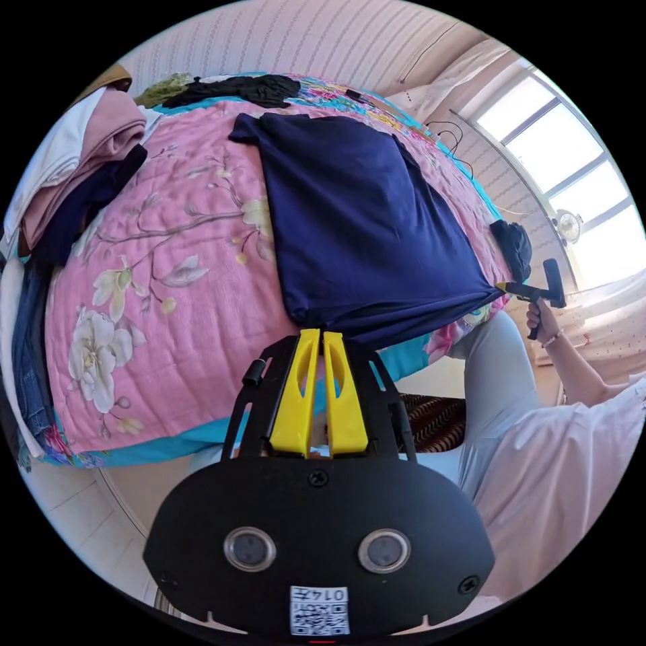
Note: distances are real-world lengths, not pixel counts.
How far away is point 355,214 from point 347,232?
33mm

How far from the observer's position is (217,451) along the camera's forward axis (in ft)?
0.542

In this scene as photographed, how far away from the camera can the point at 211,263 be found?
16.2 centimetres

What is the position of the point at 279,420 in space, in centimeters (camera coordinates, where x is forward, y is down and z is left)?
(6.7, 3.6, 1.7)

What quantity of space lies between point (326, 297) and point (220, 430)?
0.179m

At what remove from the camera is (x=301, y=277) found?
18.9 cm

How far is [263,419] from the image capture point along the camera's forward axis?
66mm

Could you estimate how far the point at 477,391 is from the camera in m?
0.294

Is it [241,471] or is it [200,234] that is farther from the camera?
[200,234]

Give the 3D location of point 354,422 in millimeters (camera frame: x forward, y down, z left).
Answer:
(67, 36, -12)

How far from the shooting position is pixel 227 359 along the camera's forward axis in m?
0.155

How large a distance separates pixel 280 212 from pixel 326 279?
0.313 ft

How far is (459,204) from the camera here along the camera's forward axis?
0.384m

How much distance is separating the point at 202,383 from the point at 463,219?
0.615m

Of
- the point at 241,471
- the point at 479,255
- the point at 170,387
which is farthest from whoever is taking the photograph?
the point at 479,255

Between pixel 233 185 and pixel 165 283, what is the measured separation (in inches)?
5.76

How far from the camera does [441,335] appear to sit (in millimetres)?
277

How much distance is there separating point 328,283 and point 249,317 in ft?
0.292

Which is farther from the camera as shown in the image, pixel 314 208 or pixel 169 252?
pixel 314 208

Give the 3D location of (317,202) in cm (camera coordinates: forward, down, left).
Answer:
(20.3, -15.6, 0.8)

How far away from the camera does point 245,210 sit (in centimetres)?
18.1

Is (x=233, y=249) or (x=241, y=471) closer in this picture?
(x=241, y=471)

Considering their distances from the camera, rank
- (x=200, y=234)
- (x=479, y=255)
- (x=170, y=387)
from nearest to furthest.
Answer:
(x=170, y=387)
(x=200, y=234)
(x=479, y=255)
